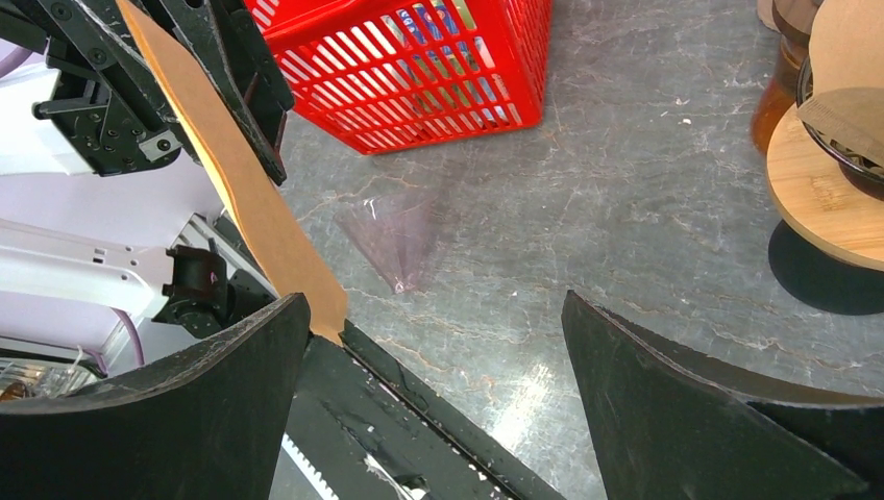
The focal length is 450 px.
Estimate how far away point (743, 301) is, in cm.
35.1
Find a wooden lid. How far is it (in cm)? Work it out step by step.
Position in the image: (830, 205)
Opposite edges: (797, 233), (847, 177)
Apparent span = √((847 − 797)² + (233 − 177)²) = 75 px
Actual span ≈ 3.6 cm
Distance = focal length × actual span ÷ apparent span = 450 × 3.6 ÷ 75 = 21.6 cm
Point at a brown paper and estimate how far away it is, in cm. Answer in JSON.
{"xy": [290, 260], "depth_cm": 17.9}
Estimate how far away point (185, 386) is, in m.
0.08
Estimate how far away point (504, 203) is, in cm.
49.1
